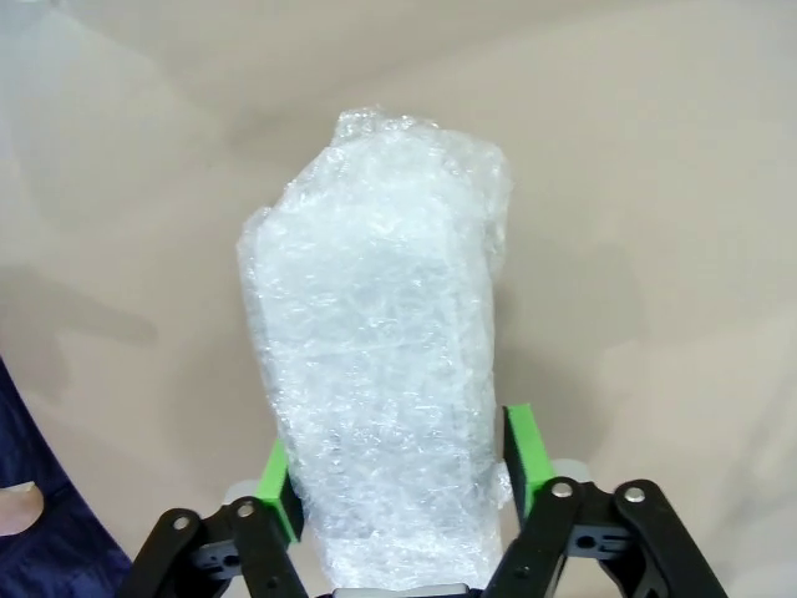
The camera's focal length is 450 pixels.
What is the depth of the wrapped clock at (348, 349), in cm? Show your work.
True span ≈ 5.6 cm
Edge pixels: (255, 349), (493, 350)
Apparent span = √((493 - 255)² + (350 - 349)²) = 238 px
Distance from the camera = focal length × true span / apparent span = 450 × 5.6 / 238 = 10.6 cm
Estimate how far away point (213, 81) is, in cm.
15.6
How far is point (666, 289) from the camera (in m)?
0.18
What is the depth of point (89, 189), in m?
0.17
